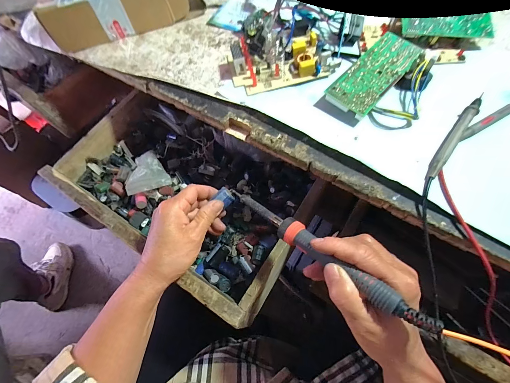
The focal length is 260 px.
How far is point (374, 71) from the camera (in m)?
0.305
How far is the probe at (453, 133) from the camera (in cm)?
27.2
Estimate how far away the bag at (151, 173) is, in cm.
42.3
